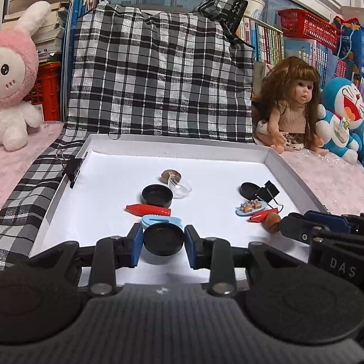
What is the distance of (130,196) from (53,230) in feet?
0.329

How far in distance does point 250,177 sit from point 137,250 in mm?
234

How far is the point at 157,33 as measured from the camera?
1.105 ft

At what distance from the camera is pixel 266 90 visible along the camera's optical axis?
436 mm

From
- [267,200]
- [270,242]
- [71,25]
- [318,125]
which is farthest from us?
[318,125]

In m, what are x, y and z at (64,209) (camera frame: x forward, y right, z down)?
(0.181, -0.115, 0.028)

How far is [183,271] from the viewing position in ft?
0.549

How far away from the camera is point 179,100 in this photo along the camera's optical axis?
0.395 meters

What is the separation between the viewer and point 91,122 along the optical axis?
0.353 m

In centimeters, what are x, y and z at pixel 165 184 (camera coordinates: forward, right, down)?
(26.3, -2.1, 0.3)

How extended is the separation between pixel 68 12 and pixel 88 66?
15.1 cm

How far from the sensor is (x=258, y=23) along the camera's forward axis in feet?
1.394

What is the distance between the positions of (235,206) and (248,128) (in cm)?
25.1

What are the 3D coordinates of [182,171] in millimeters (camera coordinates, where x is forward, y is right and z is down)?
(292, 1, -15)

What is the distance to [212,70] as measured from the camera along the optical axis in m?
0.397

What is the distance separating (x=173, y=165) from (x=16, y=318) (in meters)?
0.278

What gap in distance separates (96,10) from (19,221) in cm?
40.1

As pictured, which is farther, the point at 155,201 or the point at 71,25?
the point at 71,25

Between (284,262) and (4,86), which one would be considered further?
(4,86)

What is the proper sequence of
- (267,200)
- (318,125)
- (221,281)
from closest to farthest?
(221,281) → (267,200) → (318,125)

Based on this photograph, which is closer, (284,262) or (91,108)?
(284,262)

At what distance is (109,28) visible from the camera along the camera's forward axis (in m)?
0.304

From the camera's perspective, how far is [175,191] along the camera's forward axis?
246mm
